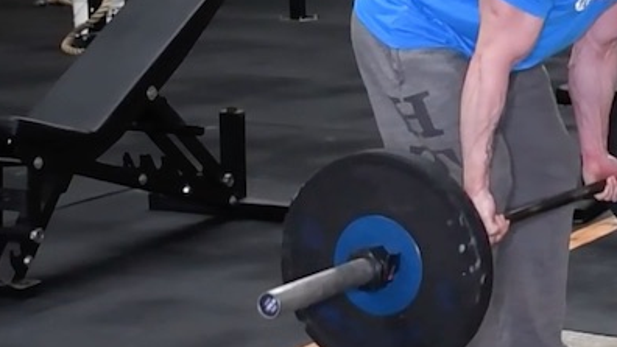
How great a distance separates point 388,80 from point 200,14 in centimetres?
154

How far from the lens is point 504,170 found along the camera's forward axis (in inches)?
109

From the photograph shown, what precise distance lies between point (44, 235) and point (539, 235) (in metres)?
1.66

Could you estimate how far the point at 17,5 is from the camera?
9813 millimetres

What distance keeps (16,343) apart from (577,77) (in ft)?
4.34

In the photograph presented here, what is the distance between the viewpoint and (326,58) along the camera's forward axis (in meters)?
7.50

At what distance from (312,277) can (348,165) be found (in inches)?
7.1

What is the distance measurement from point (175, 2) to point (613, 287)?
1.31 meters

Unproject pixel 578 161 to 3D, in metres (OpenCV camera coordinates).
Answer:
(0.46, -0.02, 2.92)

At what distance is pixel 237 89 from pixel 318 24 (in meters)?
2.02

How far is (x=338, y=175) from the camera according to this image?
2488 millimetres

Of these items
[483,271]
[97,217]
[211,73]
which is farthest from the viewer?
[211,73]

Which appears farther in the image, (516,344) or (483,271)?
(516,344)

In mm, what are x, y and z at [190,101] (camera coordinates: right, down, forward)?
(-438, -267, 6429)

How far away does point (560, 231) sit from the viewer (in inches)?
115

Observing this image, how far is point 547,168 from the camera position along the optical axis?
286cm

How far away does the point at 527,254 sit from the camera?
2900 millimetres

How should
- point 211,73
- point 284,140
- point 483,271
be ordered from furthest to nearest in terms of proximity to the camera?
point 211,73, point 284,140, point 483,271

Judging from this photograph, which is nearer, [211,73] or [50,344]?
[50,344]

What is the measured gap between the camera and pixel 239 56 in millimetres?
7624

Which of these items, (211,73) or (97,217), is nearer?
(97,217)

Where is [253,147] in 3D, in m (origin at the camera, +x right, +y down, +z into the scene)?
(-0.18, -0.08, 5.50)

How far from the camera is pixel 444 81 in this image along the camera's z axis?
2699 mm
